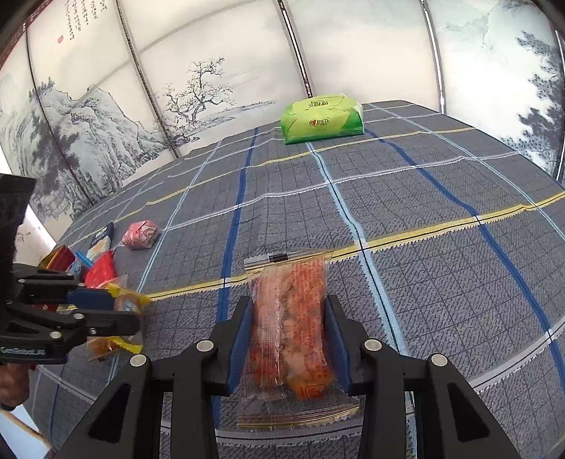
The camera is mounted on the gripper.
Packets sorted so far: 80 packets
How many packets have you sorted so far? 80 packets
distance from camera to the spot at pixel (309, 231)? about 18.4 cm
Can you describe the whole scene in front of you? I see a dark grey plaid cloth with blue, yellow and white lines, with a clear packet of reddish-brown food between my black gripper fingers. A green package sits at the far edge, and several small colourful packets are on the left near another black gripper. Behind it all are pale panels painted with trees and mountains.
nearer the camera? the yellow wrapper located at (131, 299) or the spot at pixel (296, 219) the yellow wrapper located at (131, 299)
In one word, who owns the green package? Unknown
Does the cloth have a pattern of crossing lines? Yes, it does.
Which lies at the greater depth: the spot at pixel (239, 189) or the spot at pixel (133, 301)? the spot at pixel (239, 189)
